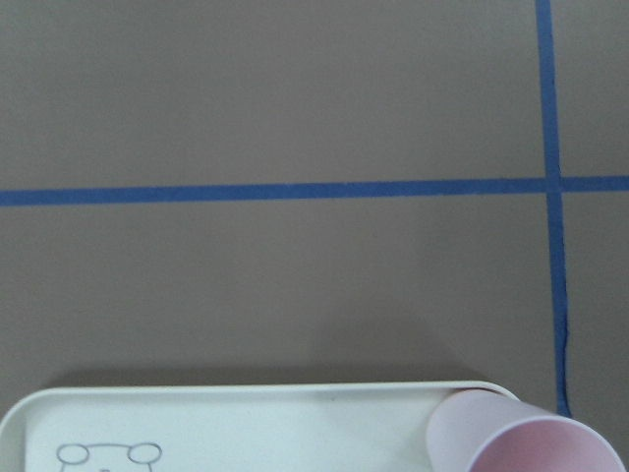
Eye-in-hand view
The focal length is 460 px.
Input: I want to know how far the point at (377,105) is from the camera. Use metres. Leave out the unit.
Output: 0.29
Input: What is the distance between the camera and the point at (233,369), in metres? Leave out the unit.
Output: 0.28
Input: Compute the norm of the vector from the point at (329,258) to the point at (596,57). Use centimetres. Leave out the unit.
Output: 22
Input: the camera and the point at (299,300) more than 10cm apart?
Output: yes
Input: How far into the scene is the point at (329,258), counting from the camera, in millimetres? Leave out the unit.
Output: 283
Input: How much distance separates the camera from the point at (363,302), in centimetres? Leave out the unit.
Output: 28
